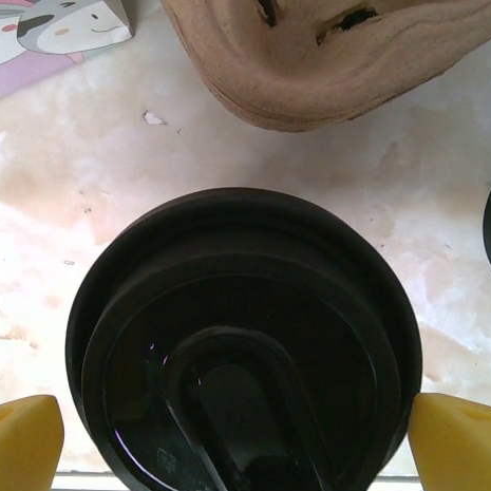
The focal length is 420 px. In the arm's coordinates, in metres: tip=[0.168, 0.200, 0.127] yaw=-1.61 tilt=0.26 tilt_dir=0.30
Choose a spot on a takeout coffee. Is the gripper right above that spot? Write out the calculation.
Takeout coffee: at (244, 350)
Where the gripper would land: (236, 414)
Offset right in the picture: about 0.002 m
Offset up in the picture: about 0.016 m
Picture right, in the arm's axes = (cos(yaw), sin(yaw)) = (cos(-1.61), sin(-1.61)) = (-0.039, -0.999)
Picture up, in the arm's axes = (-sin(yaw), cos(yaw)) = (0.999, -0.039)
Move = offset right * picture right + offset up * picture up = 0.002 * (-0.039, -0.999) + 0.016 * (0.999, -0.039) = (0.016, -0.003) m
New position = tip + move = (0.168, 0.200) + (0.016, -0.003) = (0.184, 0.197) m
Distance to move = sqrt(0.016^2 + (-0.003)^2) = 0.016 m
Lined up (within 0.02 m)? 0.016 < 0.02, so yes
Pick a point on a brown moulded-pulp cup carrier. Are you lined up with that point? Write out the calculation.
Brown moulded-pulp cup carrier: at (350, 63)
Where the gripper would land: (236, 414)
Offset right in the picture: about 0.029 m
Offset up in the picture: about 0.082 m
Picture right, in the arm's axes = (cos(yaw), sin(yaw)) = (cos(-1.61), sin(-1.61)) = (-0.039, -0.999)
Picture up, in the arm's axes = (-sin(yaw), cos(yaw)) = (0.999, -0.039)
Move = offset right * picture right + offset up * picture up = 0.029 * (-0.039, -0.999) + 0.082 * (0.999, -0.039) = (0.081, -0.032) m
New position = tip + move = (0.168, 0.200) + (0.081, -0.032) = (0.249, 0.168) m
Distance to move = sqrt(0.081^2 + (-0.032)^2) = 0.087 m
Lined up (within 0.02 m)? 0.087 >= 0.02, so no
